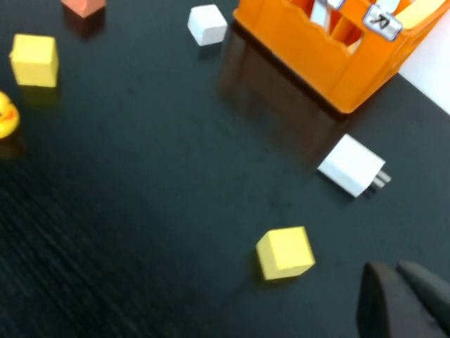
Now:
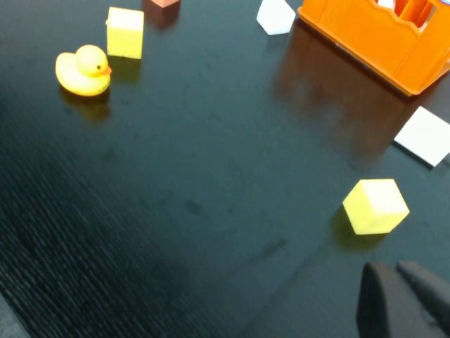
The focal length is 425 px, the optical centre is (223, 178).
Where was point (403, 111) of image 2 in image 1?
[334, 130]
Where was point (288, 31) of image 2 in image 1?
[222, 40]
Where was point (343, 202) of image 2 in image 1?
[256, 246]
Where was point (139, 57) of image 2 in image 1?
[53, 84]
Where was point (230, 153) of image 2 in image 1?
[145, 197]
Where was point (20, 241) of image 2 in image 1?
out of view
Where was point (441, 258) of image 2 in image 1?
[348, 298]
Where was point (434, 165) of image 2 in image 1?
[356, 196]
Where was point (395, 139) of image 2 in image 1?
[319, 168]
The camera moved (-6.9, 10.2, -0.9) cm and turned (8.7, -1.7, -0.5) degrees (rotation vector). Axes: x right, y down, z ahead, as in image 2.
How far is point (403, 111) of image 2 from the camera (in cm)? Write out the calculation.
Match in image 1: (334, 130)
Lens distortion: small
Without the rotation = (334, 130) rotated by (-8.7, 1.7, 0.5) degrees = (347, 196)
Shift in y = 196 - 111 = 85 px
Pixels from centre = 196 - 178 = 18 px
Depth = (focal length * move down - pixels from centre * move ahead) / shift = (425 * 10.2 - 18 * (-0.9)) / 85 = (4335 - (-16.2)) / 85 = 4351.2 / 85 = 51.2 cm
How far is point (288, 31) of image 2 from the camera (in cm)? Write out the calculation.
Match in image 1: (222, 40)
Lens distortion: small
Without the rotation = (222, 40) rotated by (-8.7, 1.7, 0.5) degrees = (235, 109)
Shift in y = 109 - 31 = 78 px
Pixels from centre = 109 - 178 = -69 px
Depth = (focal length * move down - pixels from centre * move ahead) / shift = (425 * 10.2 - (-69) * (-0.9)) / 78 = (4335 - 62.1) / 78 = 4272.9 / 78 = 54.8 cm
